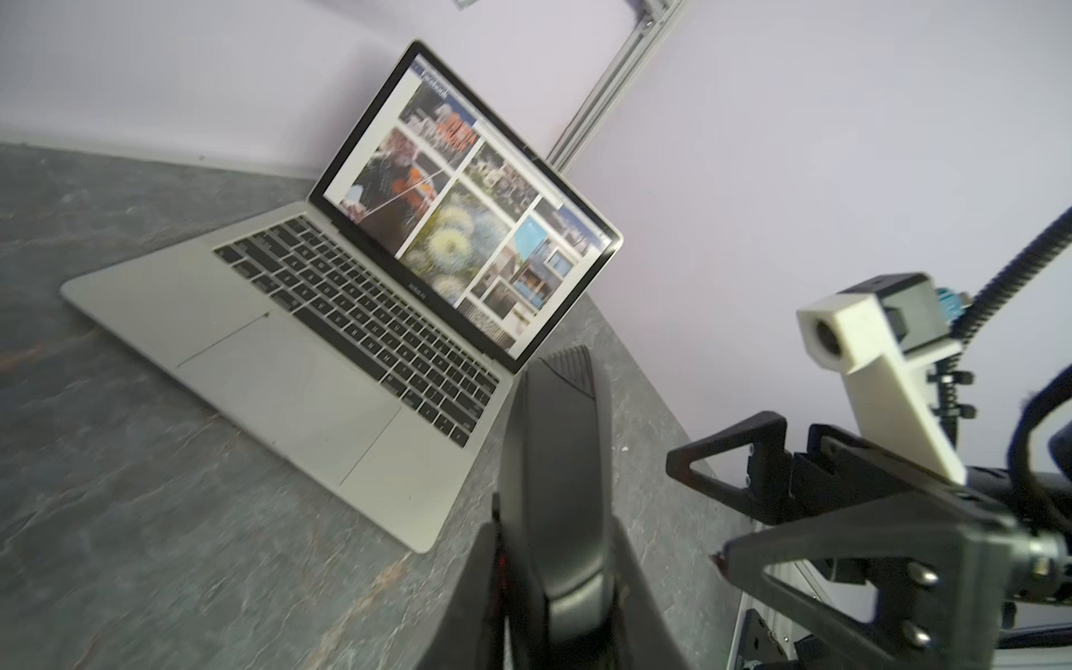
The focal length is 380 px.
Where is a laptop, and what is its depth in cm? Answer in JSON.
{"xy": [355, 317], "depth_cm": 37.9}
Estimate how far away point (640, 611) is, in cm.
5.8
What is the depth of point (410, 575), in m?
0.29
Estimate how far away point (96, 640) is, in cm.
19.0
